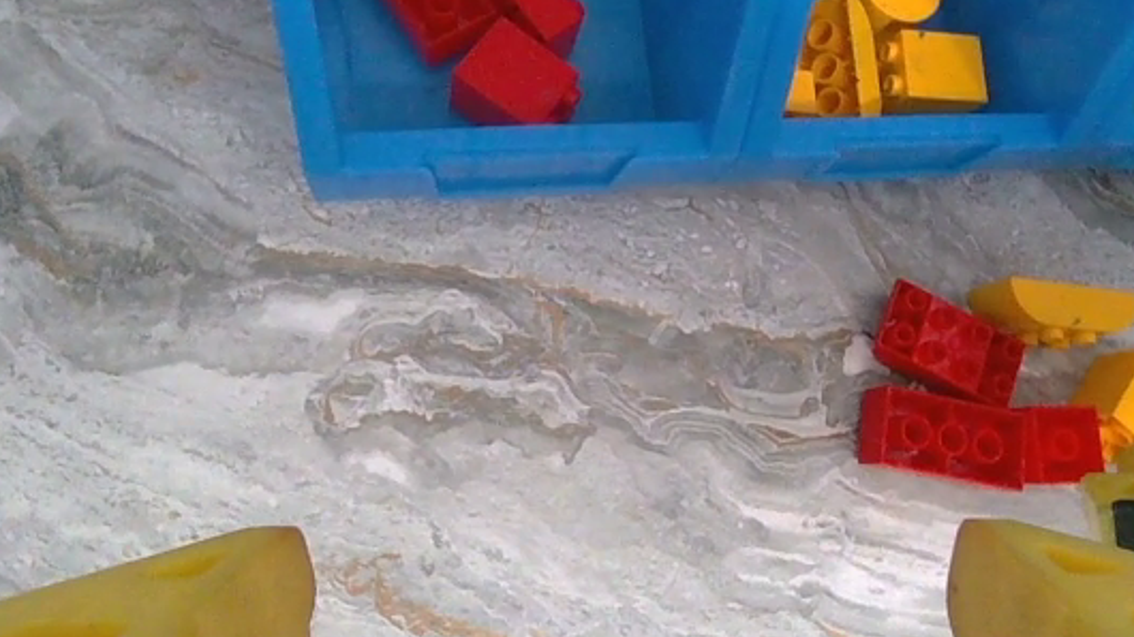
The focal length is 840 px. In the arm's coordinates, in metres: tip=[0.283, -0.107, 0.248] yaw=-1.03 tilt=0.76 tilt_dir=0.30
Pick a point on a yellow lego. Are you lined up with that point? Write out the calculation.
Yellow lego: pixel (1049, 313)
Where the gripper would land if lowered vertically: (487, 525)
Error right in the image ≈ 0.226 m
Error up in the image ≈ 0.085 m
Image right, in the arm's axes = (cos(yaw), sin(yaw)) = (cos(-1.03), sin(-1.03)) = (0.515, -0.857)
Image up, in the arm's axes = (-sin(yaw), cos(yaw)) = (0.857, 0.515)
Move = error right * image right + error up * image up = 0.226 * (0.515, -0.857) + 0.085 * (0.857, 0.515) = (0.189, -0.150) m
Target = tip + move = (0.283, -0.107) + (0.189, -0.150) = (0.472, -0.257) m
Distance to move = sqrt(0.189^2 + (-0.150)^2) = 0.241 m
Lined up (within 0.02 m)? 0.241 >= 0.02, so no
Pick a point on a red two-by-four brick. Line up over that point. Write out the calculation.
Red two-by-four brick: pixel (912, 430)
Where the gripper would land if lowered vertically: (487, 525)
Error right in the image ≈ 0.167 m
Error up in the image ≈ 0.036 m
Image right, in the arm's axes = (cos(yaw), sin(yaw)) = (cos(-1.03), sin(-1.03)) = (0.515, -0.857)
Image up, in the arm's axes = (-sin(yaw), cos(yaw)) = (0.857, 0.515)
Move = error right * image right + error up * image up = 0.167 * (0.515, -0.857) + 0.036 * (0.857, 0.515) = (0.117, -0.125) m
Target = tip + move = (0.283, -0.107) + (0.117, -0.125) = (0.400, -0.232) m
Distance to move = sqrt(0.117^2 + (-0.125)^2) = 0.171 m
Lined up already (within 0.02 m)? 0.171 >= 0.02, so no
